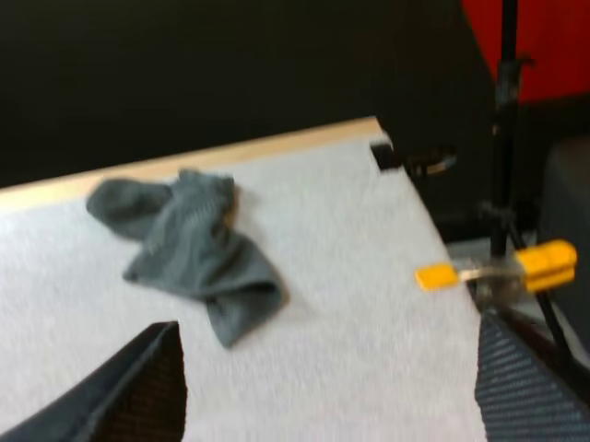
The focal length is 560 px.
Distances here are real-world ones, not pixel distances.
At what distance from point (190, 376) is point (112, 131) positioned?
65.0 centimetres

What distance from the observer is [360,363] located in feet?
1.438

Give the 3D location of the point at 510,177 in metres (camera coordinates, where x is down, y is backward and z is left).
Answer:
(-0.099, -1.053, -0.389)

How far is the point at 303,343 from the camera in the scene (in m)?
0.463

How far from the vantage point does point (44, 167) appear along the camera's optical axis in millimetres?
1003

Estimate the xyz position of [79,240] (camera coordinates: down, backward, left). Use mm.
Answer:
(12, -633, 248)

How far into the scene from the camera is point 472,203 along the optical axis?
4.042 feet

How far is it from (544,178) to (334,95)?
451 millimetres

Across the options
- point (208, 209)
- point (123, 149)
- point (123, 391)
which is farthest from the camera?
point (123, 149)

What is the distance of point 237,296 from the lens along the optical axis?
0.498 meters

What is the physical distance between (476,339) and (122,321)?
12.26 inches

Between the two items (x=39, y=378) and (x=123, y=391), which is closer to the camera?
(x=123, y=391)

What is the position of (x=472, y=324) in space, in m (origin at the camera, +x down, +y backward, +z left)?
(0.076, -0.453, -0.137)

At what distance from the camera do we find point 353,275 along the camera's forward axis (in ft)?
1.702

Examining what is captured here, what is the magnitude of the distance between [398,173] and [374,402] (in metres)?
0.307

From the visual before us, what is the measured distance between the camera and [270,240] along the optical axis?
580 mm

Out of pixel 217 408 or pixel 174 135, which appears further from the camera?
pixel 174 135

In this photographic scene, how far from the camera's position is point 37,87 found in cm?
92.0

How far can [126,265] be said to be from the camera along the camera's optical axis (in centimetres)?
58.3

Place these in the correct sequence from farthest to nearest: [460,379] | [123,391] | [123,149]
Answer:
1. [123,149]
2. [460,379]
3. [123,391]

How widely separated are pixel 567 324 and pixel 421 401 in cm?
88.0

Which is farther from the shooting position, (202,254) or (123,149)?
(123,149)

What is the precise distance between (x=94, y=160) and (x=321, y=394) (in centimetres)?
74.8
